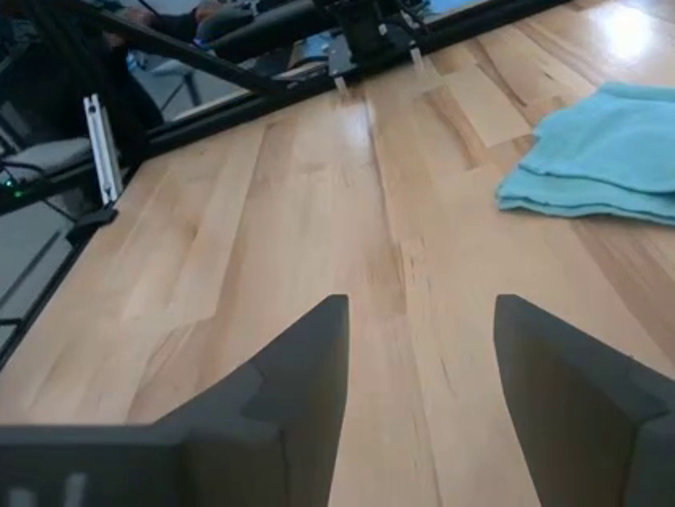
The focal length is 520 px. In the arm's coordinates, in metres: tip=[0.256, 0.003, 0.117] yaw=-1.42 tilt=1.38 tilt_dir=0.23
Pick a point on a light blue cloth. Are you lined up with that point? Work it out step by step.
Light blue cloth: pixel (651, 154)
Spot straight below the gripper: below the picture
Error right in the picture ≈ 0.130 m
Error up in the picture ≈ 0.223 m
Picture right, in the arm's axes = (cos(yaw), sin(yaw)) = (cos(-1.42), sin(-1.42)) = (0.150, -0.989)
Picture up, in the arm's axes = (-sin(yaw), cos(yaw)) = (0.989, 0.150)
Move = error right × picture right + error up × picture up = 0.130 × (0.150, -0.989) + 0.223 × (0.989, 0.150) = (0.240, -0.095) m
Target = tip + move = (0.256, 0.003) + (0.240, -0.095) = (0.496, -0.092) m
Length of the move = √(0.240² + (-0.095)²) = 0.258 m
Lined up (within 0.02 m)? 0.258 ≥ 0.02, so no
